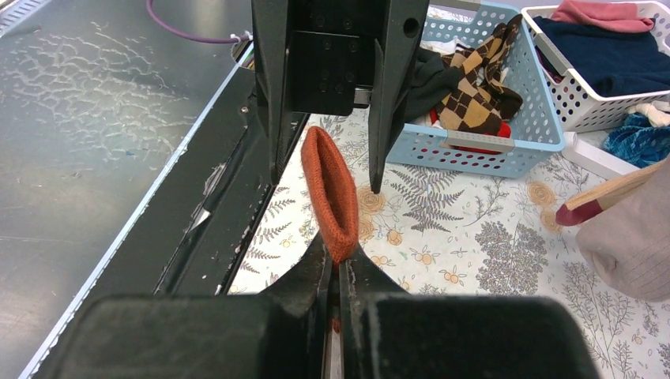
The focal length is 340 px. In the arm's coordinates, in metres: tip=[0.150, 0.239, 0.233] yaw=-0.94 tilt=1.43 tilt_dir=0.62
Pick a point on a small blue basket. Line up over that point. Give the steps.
Small blue basket: pixel (422, 145)
Where the gripper would land: (336, 235)
Gap right in the image ≈ 0.122 m
Gap up in the image ≈ 0.206 m
Image right, in the arm's axes = (cos(yaw), sin(yaw)) = (cos(-0.94), sin(-0.94)) = (0.590, -0.808)
Image up, in the arm's axes = (-sin(yaw), cos(yaw)) = (0.808, 0.590)
Move = gap right × image right + gap up × image up = 0.122 × (0.590, -0.808) + 0.206 × (0.808, 0.590) = (0.238, 0.023) m
Target = tip + move = (0.150, 0.239) + (0.238, 0.023) = (0.388, 0.262) m
Length of the move = √(0.238² + 0.023²) = 0.239 m
Lined up before moving (within 0.02 m)? 0.239 ≥ 0.02, so no
